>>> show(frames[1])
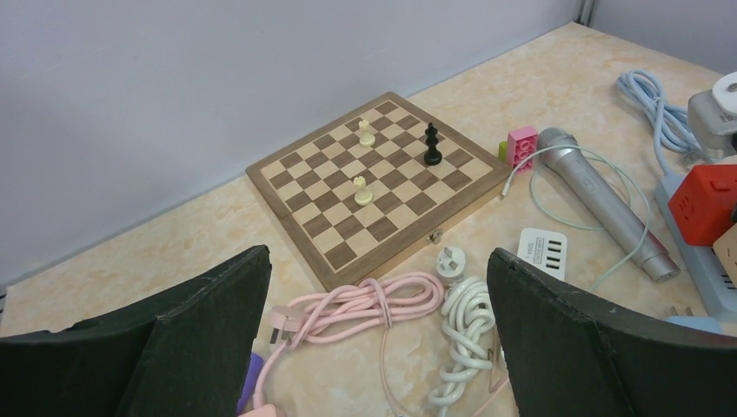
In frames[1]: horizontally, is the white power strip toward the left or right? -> Right
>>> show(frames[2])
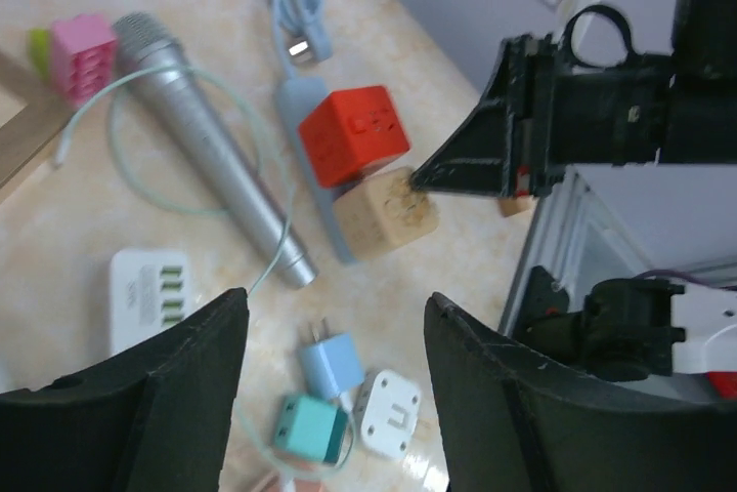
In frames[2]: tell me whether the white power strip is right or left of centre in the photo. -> Left
